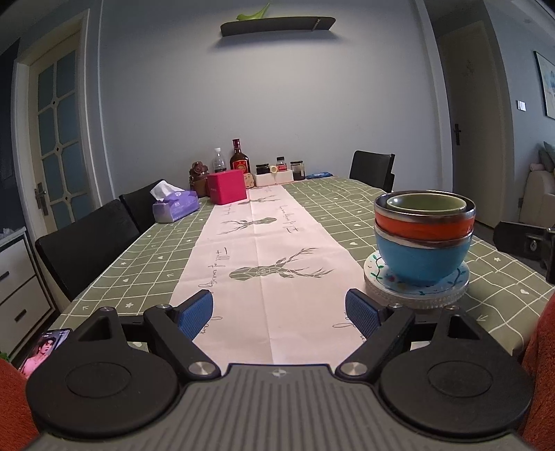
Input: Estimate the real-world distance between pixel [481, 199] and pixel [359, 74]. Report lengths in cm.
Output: 193.6 cm.
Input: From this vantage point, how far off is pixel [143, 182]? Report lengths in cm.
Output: 127.0 cm.
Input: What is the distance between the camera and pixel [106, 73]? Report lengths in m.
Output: 1.041 m.
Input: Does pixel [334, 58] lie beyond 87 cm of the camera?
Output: Yes.
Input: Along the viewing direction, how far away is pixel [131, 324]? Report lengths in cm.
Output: 8.7 cm.
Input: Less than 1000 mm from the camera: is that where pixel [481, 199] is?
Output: No.
